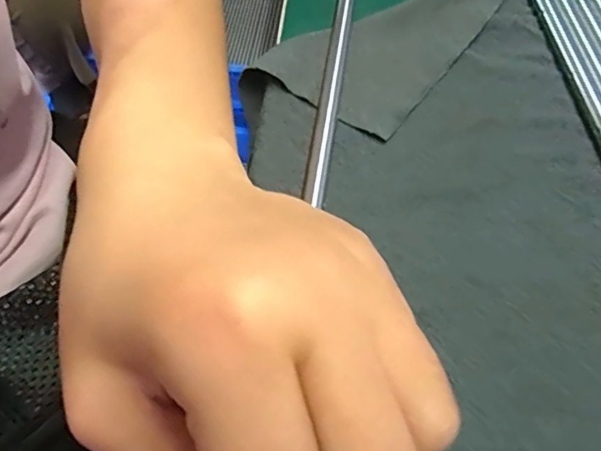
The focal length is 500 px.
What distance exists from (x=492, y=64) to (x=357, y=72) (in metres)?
0.06

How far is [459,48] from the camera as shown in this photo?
21.0 cm

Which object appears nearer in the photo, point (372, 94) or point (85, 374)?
point (85, 374)

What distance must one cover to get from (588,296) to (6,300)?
0.780ft

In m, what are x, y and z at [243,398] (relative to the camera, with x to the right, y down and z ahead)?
(-0.010, 0.030, 0.090)

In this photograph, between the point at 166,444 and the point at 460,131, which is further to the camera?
the point at 460,131

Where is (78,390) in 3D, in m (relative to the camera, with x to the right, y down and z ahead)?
(-0.050, 0.037, 0.120)

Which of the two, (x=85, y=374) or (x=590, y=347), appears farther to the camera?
(x=590, y=347)

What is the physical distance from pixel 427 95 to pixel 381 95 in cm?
1.9

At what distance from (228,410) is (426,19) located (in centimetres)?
18.9

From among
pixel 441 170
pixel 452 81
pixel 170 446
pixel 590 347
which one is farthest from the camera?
pixel 452 81

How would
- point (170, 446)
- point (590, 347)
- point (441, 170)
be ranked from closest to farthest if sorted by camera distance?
point (170, 446), point (590, 347), point (441, 170)

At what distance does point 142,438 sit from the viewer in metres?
0.12

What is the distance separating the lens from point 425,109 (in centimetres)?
19.4

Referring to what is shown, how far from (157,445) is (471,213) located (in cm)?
12.0

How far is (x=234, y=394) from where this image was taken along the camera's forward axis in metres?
0.09

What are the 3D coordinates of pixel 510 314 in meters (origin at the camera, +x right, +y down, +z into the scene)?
(0.065, 0.027, 0.155)

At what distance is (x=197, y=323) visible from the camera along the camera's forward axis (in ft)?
0.30

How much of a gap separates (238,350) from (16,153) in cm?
23.1

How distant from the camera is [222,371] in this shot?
3.56 inches

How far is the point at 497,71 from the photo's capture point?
0.677 ft

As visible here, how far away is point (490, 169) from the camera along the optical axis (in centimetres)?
18.2

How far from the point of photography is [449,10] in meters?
0.22
